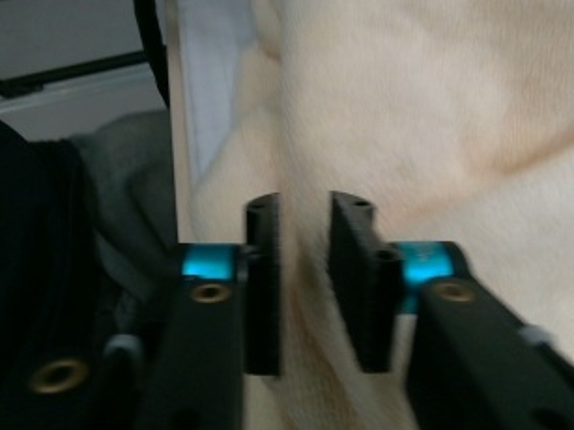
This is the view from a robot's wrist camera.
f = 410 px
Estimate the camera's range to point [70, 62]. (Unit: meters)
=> 1.306
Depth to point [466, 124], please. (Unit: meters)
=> 0.195
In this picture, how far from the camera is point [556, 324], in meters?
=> 0.151
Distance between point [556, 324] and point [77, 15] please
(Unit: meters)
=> 1.779
